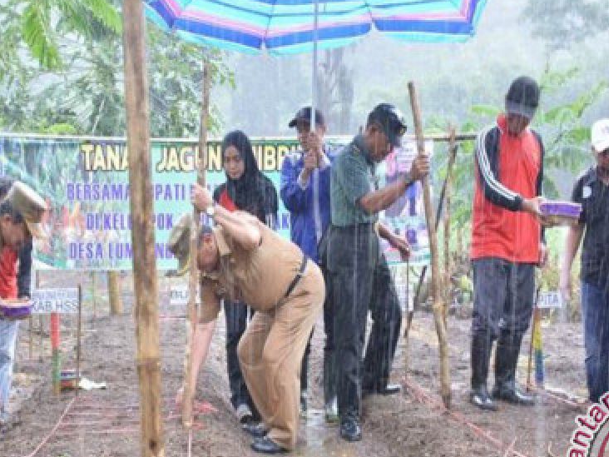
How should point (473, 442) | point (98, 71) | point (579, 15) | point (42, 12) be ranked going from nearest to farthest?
point (42, 12) < point (473, 442) < point (98, 71) < point (579, 15)

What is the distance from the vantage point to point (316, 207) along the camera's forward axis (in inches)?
225

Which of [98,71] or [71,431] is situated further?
[98,71]

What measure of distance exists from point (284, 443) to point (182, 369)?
2.01 metres

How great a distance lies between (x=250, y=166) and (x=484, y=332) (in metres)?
1.92

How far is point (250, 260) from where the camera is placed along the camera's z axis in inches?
178

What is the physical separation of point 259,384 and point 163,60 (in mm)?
7297

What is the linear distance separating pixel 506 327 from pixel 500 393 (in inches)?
22.4

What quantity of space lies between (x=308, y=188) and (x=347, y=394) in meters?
1.48

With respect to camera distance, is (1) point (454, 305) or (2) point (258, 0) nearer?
(2) point (258, 0)

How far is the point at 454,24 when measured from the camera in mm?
6388

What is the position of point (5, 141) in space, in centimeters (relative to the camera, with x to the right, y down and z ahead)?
(-288, -83, 742)

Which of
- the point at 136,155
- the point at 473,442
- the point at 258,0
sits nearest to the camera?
the point at 136,155

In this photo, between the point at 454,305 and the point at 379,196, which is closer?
the point at 379,196

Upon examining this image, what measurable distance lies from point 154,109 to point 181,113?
0.39 meters

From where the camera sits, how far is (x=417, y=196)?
7.86 metres

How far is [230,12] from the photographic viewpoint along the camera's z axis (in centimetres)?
660

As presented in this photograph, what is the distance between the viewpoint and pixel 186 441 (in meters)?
4.56

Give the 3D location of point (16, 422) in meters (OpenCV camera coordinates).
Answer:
(-1.99, 1.34, 5.33)

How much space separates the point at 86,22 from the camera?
13.2 ft

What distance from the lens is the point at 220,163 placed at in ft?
25.4

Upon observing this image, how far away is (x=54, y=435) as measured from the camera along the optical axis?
15.6 feet

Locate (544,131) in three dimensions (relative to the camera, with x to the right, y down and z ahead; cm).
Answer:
(352, -143, 1181)
